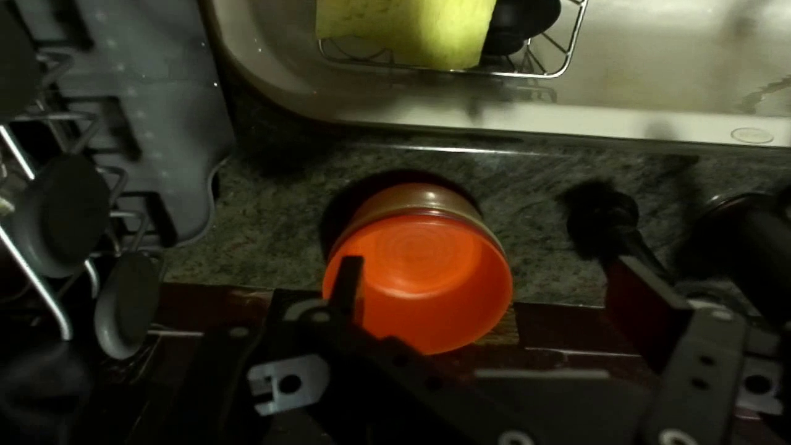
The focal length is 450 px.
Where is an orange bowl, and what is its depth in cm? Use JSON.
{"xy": [437, 282], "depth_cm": 34.6}
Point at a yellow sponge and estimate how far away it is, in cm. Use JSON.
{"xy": [432, 29], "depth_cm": 30.1}
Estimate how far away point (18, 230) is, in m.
0.161
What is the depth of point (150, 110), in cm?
25.4
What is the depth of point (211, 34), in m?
0.245
